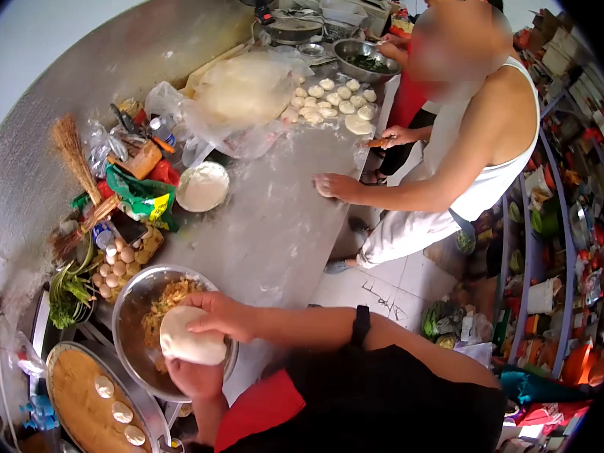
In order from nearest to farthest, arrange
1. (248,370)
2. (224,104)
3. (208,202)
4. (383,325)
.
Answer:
(383,325) < (248,370) < (208,202) < (224,104)

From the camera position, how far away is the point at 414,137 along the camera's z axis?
0.754 m

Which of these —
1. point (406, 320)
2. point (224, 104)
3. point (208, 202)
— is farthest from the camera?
point (406, 320)

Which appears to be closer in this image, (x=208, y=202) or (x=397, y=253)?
(x=208, y=202)

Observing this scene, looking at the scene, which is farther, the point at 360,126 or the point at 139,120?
the point at 360,126

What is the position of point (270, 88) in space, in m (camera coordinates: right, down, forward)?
(-0.123, -0.576, 0.835)

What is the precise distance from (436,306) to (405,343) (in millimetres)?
1396

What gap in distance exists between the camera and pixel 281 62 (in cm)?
88.2

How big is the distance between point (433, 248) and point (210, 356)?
6.003ft

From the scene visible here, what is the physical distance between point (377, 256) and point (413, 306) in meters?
0.782

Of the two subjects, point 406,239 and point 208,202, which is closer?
point 208,202

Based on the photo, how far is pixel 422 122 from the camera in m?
1.008

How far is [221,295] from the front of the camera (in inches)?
12.95

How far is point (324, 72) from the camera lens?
3.434 feet

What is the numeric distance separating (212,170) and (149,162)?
0.215 metres

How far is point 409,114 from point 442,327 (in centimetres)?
131.7

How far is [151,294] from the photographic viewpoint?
1.823ft

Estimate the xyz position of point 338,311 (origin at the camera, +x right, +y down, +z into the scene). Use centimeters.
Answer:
(5.8, 13.2, 34.3)

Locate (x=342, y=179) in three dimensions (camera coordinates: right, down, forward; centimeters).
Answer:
(13.0, -14.9, 72.2)

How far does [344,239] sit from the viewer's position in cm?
146.5

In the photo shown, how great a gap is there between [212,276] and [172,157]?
0.418 m

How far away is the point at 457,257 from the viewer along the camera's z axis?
67.51 inches

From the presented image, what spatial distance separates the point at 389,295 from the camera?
1.508 meters
